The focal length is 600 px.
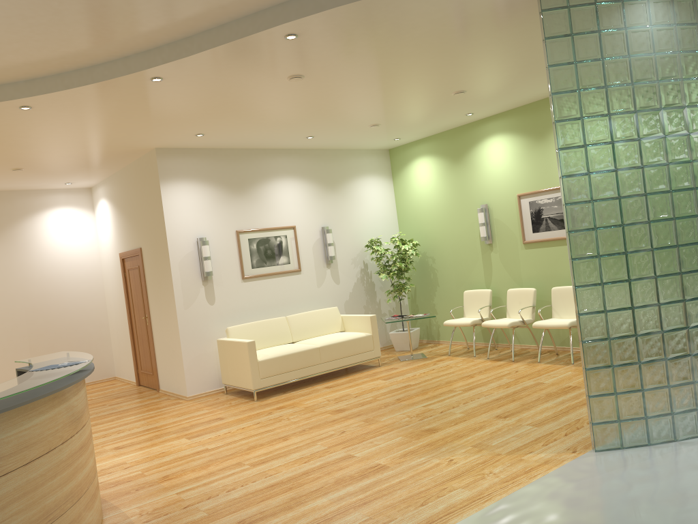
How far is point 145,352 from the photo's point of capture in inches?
361

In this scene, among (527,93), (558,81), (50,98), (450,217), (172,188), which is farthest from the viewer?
(450,217)

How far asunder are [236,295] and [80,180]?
3423 mm

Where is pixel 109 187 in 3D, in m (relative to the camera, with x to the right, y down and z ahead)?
(-3.83, -1.19, 9.66)

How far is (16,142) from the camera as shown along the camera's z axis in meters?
6.78

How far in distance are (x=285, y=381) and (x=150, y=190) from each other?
125 inches

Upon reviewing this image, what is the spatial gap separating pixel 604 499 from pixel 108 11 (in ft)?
14.8

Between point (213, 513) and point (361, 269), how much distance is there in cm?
608

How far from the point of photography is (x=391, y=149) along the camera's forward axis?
34.0 feet

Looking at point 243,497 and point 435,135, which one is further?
point 435,135

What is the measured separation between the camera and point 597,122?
4.33m

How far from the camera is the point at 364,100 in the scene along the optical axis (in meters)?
6.86

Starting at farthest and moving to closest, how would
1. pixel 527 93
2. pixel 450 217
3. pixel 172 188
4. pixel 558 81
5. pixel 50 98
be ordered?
pixel 450 217
pixel 172 188
pixel 527 93
pixel 50 98
pixel 558 81

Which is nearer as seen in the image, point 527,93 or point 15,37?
point 15,37

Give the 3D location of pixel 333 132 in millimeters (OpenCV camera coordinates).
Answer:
(-214, -1798, 8416)

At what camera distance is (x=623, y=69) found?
4.34 m

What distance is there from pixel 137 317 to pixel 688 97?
780 centimetres

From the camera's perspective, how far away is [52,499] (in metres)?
3.47

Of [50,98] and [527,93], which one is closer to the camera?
[50,98]

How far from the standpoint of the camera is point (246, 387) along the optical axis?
7532 mm

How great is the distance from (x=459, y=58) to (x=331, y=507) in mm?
4109

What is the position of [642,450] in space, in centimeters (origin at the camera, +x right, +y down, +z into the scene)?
(208, 134, 429)

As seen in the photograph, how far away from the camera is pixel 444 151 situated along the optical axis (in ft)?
30.9
